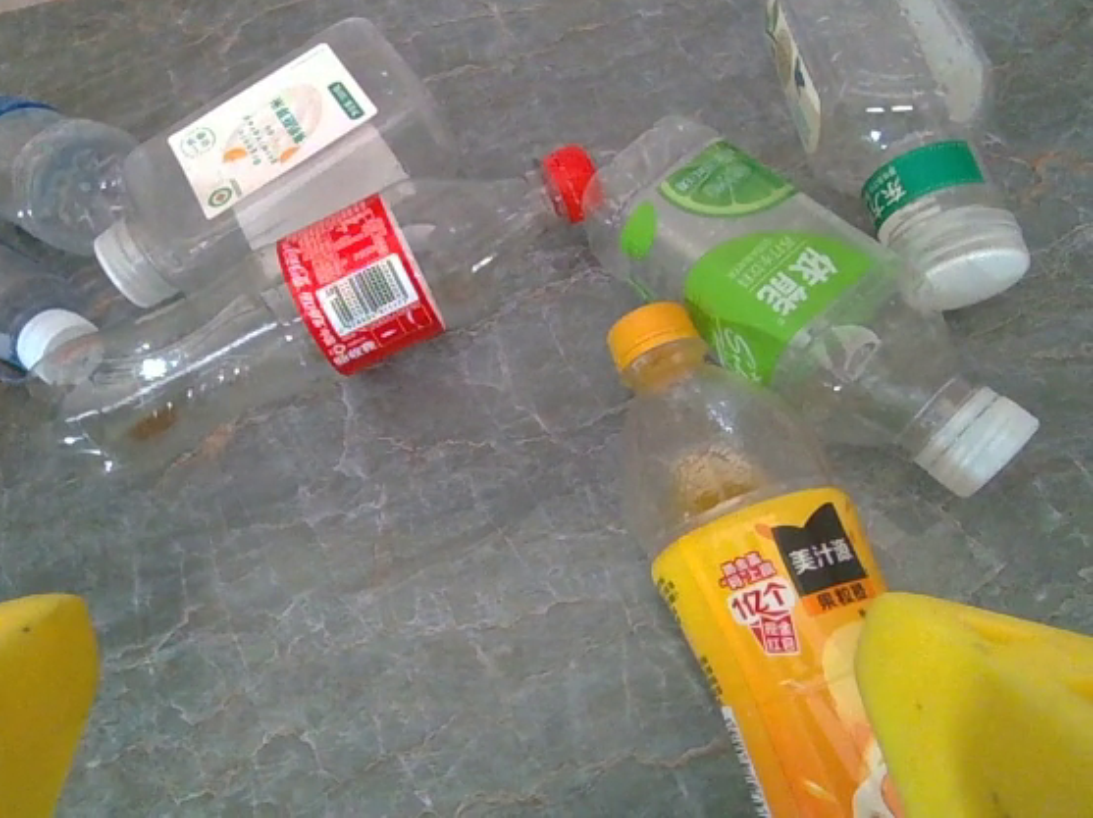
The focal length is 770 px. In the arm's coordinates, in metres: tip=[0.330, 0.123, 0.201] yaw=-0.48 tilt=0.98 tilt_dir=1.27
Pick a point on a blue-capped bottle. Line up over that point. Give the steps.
Blue-capped bottle: pixel (14, 167)
Where the gripper would land: (621, 711)
Offset right in the image ≈ -0.242 m
Offset up in the image ≈ 0.218 m
Image right, in the arm's axes = (cos(yaw), sin(yaw)) = (cos(-0.48), sin(-0.48)) = (0.887, -0.462)
Image up, in the arm's axes = (-sin(yaw), cos(yaw)) = (0.462, 0.887)
Move = offset right × image right + offset up × image up = -0.242 × (0.887, -0.462) + 0.218 × (0.462, 0.887) = (-0.114, 0.305) m
Target = tip + move = (0.330, 0.123) + (-0.114, 0.305) = (0.216, 0.428) m
Length of the move = √((-0.114)² + 0.305²) = 0.326 m
Lined up before moving (within 0.02 m)? 0.326 ≥ 0.02, so no
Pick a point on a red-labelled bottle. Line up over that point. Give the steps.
Red-labelled bottle: pixel (352, 279)
Where the gripper would land: (621, 711)
Offset right in the image ≈ -0.080 m
Offset up in the image ≈ 0.142 m
Image right, in the arm's axes = (cos(yaw), sin(yaw)) = (cos(-0.48), sin(-0.48)) = (0.887, -0.462)
Image up, in the arm's axes = (-sin(yaw), cos(yaw)) = (0.462, 0.887)
Move = offset right × image right + offset up × image up = -0.080 × (0.887, -0.462) + 0.142 × (0.462, 0.887) = (-0.005, 0.163) m
Target = tip + move = (0.330, 0.123) + (-0.005, 0.163) = (0.325, 0.286) m
Length of the move = √((-0.005)² + 0.163²) = 0.163 m
Lined up before moving (within 0.02 m)? 0.163 ≥ 0.02, so no
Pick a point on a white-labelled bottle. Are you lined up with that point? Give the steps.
White-labelled bottle: pixel (273, 122)
Where the gripper would land: (621, 711)
Offset right in the image ≈ -0.128 m
Offset up in the image ≈ 0.238 m
Image right, in the arm's axes = (cos(yaw), sin(yaw)) = (cos(-0.48), sin(-0.48)) = (0.887, -0.462)
Image up, in the arm's axes = (-sin(yaw), cos(yaw)) = (0.462, 0.887)
Move = offset right × image right + offset up × image up = -0.128 × (0.887, -0.462) + 0.238 × (0.462, 0.887) = (-0.004, 0.270) m
Target = tip + move = (0.330, 0.123) + (-0.004, 0.270) = (0.326, 0.393) m
Length of the move = √((-0.004)² + 0.270²) = 0.270 m
Lined up (within 0.02 m)? 0.270 ≥ 0.02, so no
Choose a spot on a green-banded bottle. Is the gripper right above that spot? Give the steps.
Green-banded bottle: pixel (889, 73)
Where the gripper would land: (621, 711)
Offset right in the image ≈ 0.120 m
Offset up in the image ≈ 0.205 m
Image right, in the arm's axes = (cos(yaw), sin(yaw)) = (cos(-0.48), sin(-0.48)) = (0.887, -0.462)
Image up, in the arm's axes = (-sin(yaw), cos(yaw)) = (0.462, 0.887)
Move = offset right × image right + offset up × image up = 0.120 × (0.887, -0.462) + 0.205 × (0.462, 0.887) = (0.201, 0.126) m
Target = tip + move = (0.330, 0.123) + (0.201, 0.126) = (0.531, 0.249) m
Length of the move = √(0.201² + 0.126²) = 0.237 m
Lined up (within 0.02 m)? 0.237 ≥ 0.02, so no
